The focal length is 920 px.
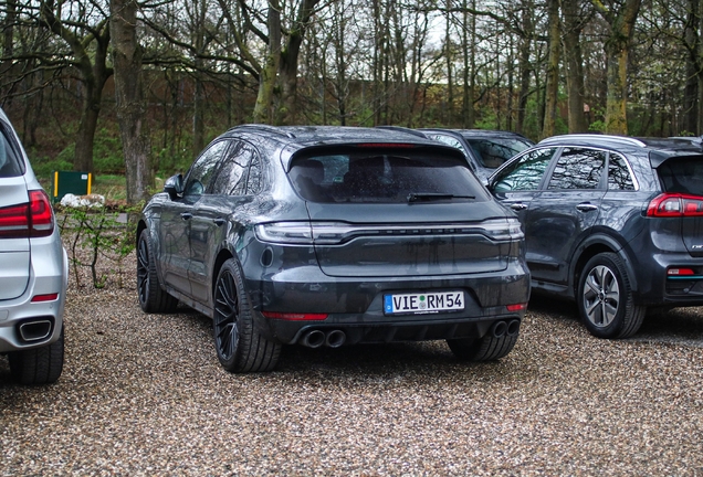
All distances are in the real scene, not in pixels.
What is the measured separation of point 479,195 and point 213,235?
1837mm

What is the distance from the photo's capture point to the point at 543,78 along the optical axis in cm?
4022

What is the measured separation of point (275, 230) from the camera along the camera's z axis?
18.0ft

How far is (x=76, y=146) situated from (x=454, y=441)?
91.4 feet

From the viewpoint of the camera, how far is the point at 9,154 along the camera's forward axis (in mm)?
5047

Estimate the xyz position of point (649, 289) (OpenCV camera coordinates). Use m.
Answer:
(2.33, 0.40, 7.18)

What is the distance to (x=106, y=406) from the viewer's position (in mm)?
5117

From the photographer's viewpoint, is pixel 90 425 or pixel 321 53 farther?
pixel 321 53

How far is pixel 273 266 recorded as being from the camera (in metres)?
5.46

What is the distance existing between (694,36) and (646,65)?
7.08 metres

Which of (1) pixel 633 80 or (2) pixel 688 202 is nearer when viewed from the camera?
(2) pixel 688 202

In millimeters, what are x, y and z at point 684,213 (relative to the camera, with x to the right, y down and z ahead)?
(2575, -192, 7086)

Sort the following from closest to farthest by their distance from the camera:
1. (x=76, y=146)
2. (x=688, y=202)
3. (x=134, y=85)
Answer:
(x=688, y=202) < (x=134, y=85) < (x=76, y=146)

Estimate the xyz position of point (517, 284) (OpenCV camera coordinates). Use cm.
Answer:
(106, 29, 584)

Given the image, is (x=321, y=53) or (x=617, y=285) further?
(x=321, y=53)

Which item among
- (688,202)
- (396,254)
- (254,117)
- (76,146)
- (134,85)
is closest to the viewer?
(396,254)

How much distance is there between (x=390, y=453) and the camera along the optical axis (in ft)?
14.4

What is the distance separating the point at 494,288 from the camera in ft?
18.8

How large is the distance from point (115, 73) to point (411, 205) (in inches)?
378

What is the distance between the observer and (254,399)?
534cm

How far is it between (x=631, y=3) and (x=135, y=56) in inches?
318

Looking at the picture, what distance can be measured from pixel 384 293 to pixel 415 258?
294mm

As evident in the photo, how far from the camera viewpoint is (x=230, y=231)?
5.97 m
